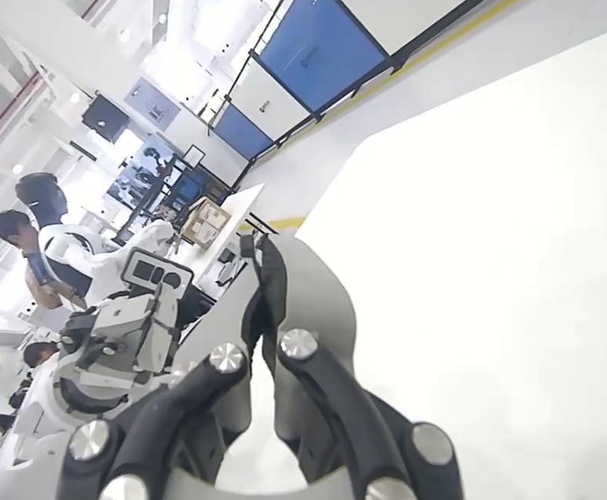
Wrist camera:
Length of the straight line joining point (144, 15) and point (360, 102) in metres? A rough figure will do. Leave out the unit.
4.1
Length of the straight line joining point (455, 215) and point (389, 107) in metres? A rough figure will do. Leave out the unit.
2.5
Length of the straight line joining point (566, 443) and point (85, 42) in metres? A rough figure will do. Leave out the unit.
4.6
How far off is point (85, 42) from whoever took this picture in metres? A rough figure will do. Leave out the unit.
3.5
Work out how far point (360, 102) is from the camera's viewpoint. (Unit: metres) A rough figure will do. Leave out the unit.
3.2
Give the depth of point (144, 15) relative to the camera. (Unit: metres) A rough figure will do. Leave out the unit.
5.2
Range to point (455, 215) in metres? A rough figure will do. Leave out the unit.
0.4
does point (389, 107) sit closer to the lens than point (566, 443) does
No.
